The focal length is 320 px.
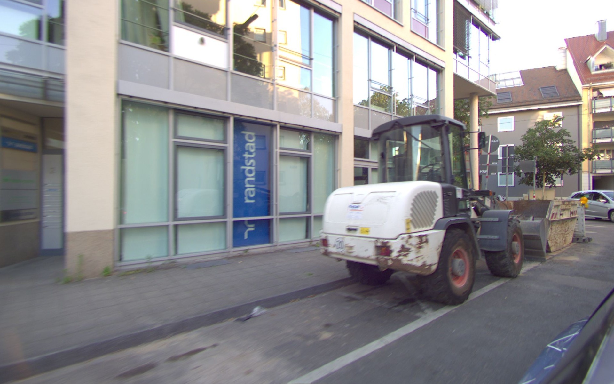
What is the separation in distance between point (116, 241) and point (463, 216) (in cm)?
570

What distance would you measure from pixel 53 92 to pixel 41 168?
6.96 ft

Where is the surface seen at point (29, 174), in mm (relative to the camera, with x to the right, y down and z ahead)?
(-5634, -281, 6547)

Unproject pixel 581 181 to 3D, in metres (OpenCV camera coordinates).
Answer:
(27.56, -0.67, 31.35)

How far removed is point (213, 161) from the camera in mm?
7089

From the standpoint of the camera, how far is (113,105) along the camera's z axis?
5.51 m

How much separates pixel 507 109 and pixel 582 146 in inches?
298

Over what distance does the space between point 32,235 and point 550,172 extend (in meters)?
37.1

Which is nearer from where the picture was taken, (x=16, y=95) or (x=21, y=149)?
(x=16, y=95)

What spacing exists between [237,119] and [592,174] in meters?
38.0

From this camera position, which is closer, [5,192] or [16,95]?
[16,95]

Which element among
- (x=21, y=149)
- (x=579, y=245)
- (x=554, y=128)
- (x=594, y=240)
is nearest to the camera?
(x=21, y=149)

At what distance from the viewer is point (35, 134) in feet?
22.1

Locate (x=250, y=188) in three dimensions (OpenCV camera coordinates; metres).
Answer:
(-1.27, -0.01, 7.70)

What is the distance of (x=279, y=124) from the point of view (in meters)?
7.83

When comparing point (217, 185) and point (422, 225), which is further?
point (217, 185)

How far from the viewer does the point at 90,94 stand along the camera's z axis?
17.3 ft

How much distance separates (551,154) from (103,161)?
31.2 metres

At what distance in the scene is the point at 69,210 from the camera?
503cm

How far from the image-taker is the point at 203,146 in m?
6.74

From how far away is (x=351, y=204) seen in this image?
4.54 meters

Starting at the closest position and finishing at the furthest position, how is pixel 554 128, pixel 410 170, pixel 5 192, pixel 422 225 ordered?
pixel 422 225 → pixel 410 170 → pixel 5 192 → pixel 554 128

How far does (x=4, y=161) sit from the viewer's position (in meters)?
5.97
